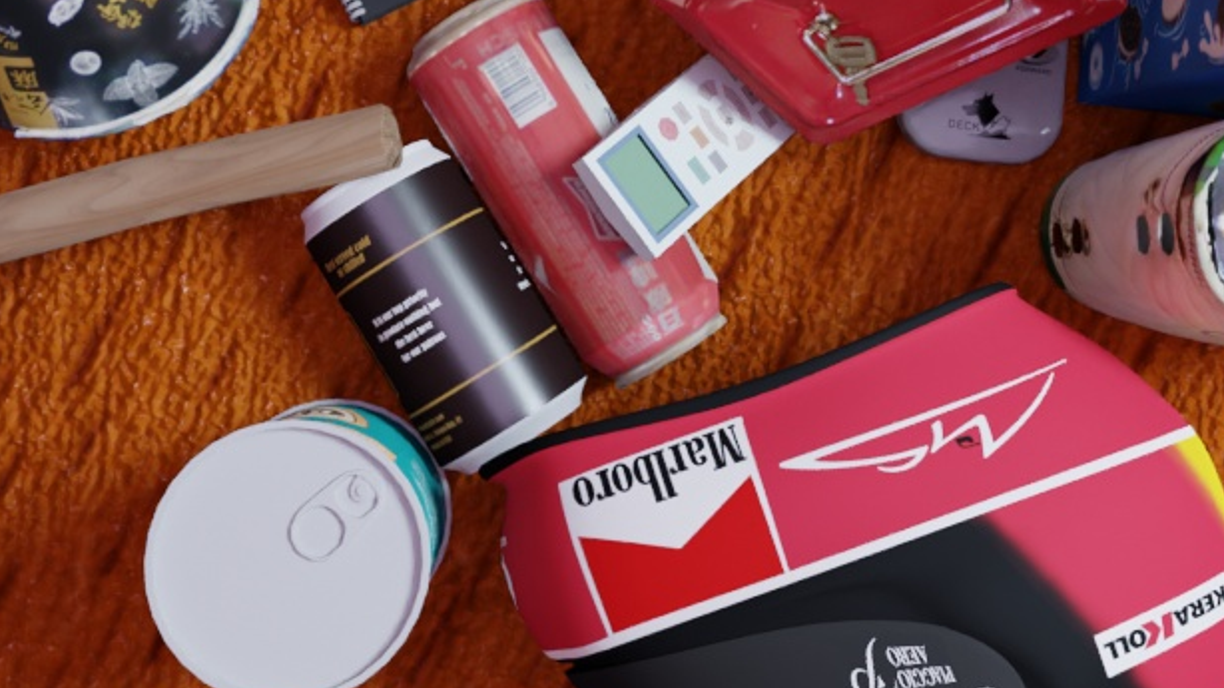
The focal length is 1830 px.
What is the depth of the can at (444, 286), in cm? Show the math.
Opposite edges: (366, 177), (526, 442)
Real span ≈ 13.0 cm
Apparent span = √((526 - 366)² + (442 - 177)²) = 310 px
Depth = focal length × real span / apparent span = 1830 × 13.0 / 310 = 76.7 cm
